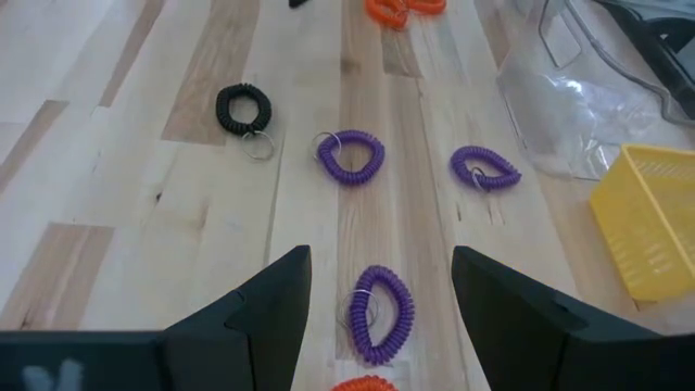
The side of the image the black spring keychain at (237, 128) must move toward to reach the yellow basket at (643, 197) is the right.
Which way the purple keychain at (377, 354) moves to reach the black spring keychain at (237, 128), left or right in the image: left.
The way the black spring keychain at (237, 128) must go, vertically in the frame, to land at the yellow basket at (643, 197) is down.
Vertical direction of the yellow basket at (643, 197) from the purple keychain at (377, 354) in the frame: up
